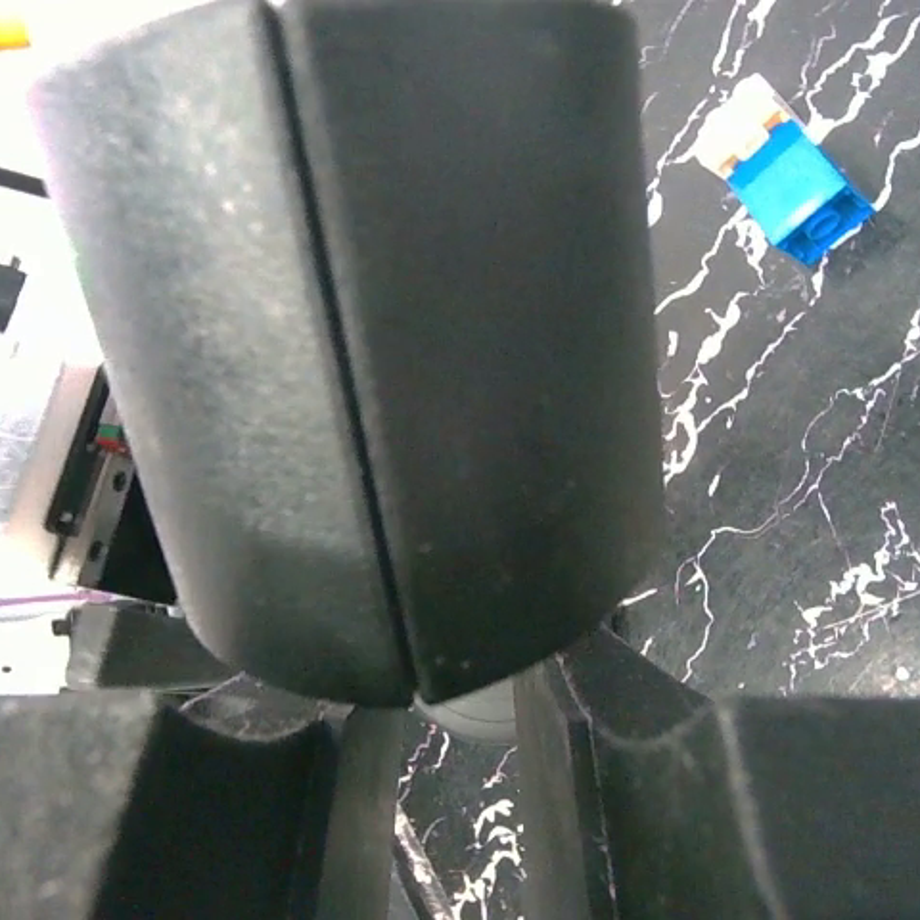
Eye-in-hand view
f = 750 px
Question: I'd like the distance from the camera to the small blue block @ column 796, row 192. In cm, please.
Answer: ~27.9 cm

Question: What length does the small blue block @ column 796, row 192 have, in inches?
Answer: ~1.9 in

